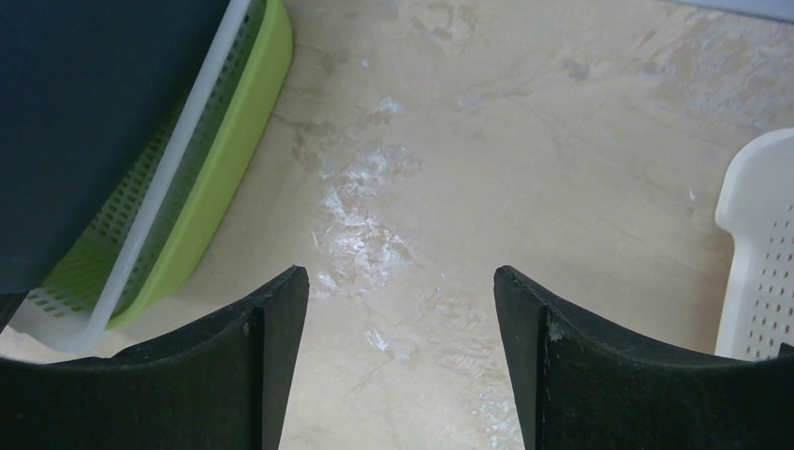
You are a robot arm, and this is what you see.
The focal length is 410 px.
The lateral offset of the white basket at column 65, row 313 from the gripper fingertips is 275 mm to the left.
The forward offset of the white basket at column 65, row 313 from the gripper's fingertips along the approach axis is 70 mm.
